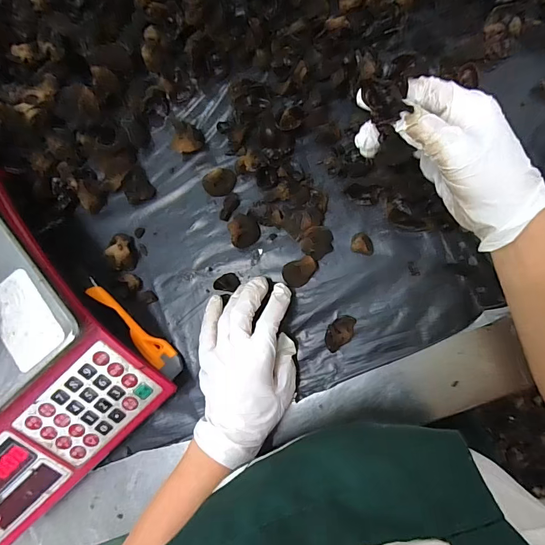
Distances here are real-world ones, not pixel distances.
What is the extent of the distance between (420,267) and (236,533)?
280 millimetres

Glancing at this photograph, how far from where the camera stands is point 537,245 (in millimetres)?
270

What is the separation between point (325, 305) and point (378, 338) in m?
0.063

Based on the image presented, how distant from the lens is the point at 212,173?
41.7cm

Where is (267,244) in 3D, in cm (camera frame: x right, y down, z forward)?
(-0.5, -3.1, 40.5)

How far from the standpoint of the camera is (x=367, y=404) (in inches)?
14.78

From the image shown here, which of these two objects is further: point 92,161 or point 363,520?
point 92,161

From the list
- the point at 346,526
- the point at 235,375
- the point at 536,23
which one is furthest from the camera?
the point at 536,23

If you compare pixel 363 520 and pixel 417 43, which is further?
pixel 417 43

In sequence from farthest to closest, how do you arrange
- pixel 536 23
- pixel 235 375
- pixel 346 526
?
pixel 536 23, pixel 235 375, pixel 346 526

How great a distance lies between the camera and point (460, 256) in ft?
1.214

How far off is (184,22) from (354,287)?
0.354 metres

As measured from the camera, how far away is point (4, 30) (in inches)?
16.56

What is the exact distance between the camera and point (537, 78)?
0.380 metres

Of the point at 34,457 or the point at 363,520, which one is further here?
the point at 34,457

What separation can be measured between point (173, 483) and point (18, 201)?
0.347 meters

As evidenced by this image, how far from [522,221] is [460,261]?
0.112m

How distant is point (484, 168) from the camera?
257mm

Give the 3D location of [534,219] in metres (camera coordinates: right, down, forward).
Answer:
(0.187, -0.038, 0.265)

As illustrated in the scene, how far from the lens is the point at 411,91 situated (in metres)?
0.280

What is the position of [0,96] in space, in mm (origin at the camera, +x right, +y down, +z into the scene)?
(-301, -195, 411)

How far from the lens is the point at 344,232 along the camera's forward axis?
0.393 metres

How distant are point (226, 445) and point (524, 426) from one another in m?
0.306
